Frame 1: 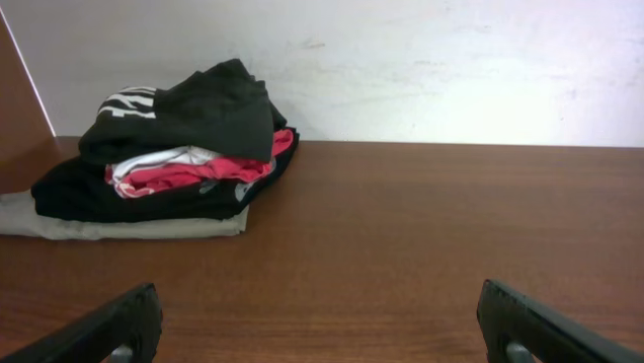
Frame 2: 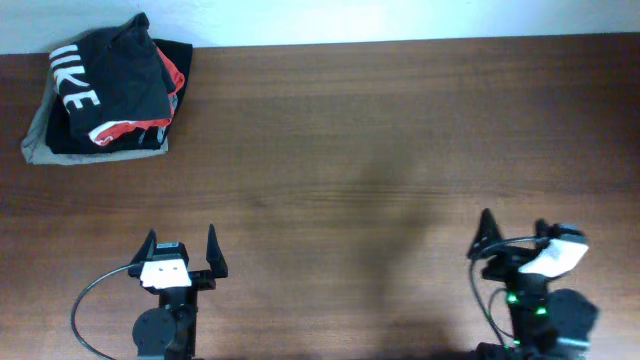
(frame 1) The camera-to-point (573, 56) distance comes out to 21 inches.
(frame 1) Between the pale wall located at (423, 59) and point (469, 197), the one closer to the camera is point (469, 197).
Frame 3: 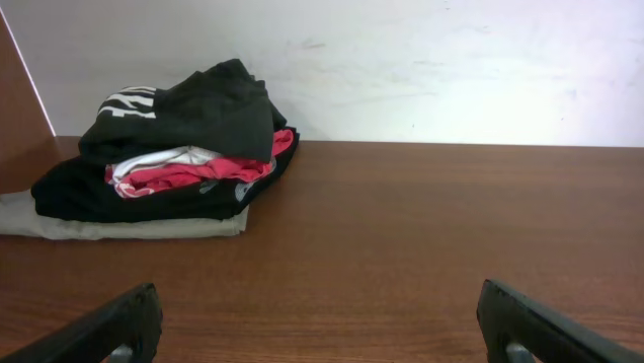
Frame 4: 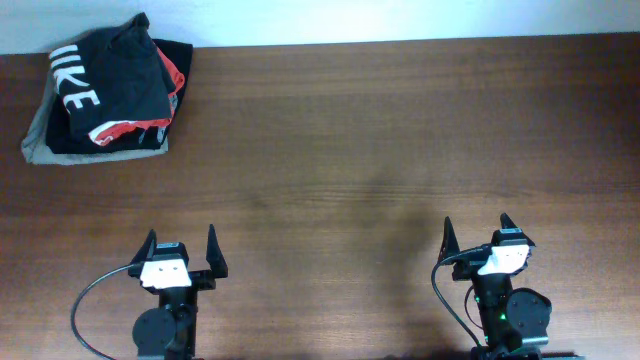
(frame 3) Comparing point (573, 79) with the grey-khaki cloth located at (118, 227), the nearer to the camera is the grey-khaki cloth located at (118, 227).
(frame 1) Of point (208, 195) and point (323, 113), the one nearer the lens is point (208, 195).
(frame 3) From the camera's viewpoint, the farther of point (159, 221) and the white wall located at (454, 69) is the white wall located at (454, 69).
